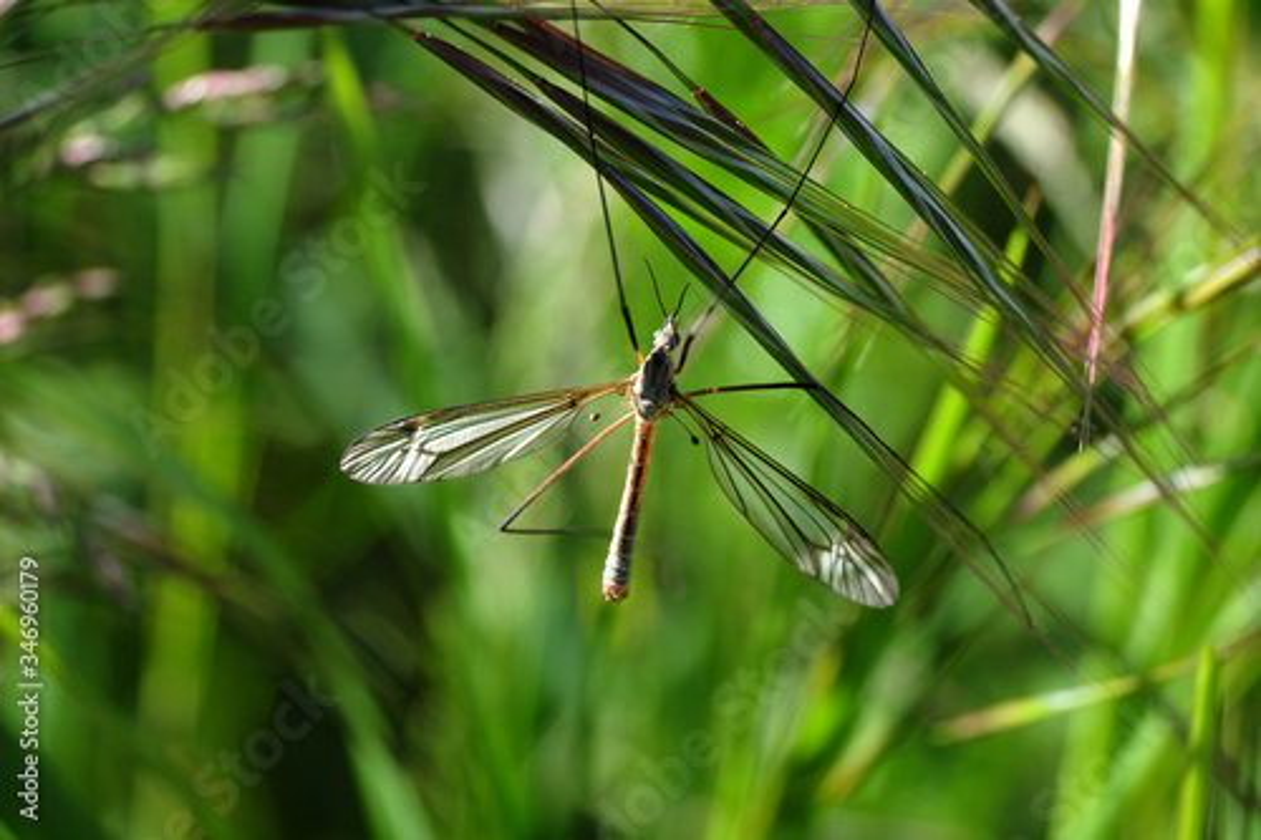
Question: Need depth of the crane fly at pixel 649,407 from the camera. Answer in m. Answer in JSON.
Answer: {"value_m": 0.132}

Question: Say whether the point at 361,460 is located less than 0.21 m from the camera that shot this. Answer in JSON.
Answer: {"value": true}

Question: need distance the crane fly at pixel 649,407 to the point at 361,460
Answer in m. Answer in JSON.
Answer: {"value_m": 0.024}

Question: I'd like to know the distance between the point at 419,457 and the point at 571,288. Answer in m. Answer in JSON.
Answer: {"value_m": 0.054}

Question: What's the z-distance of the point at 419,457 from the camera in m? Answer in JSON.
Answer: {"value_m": 0.122}

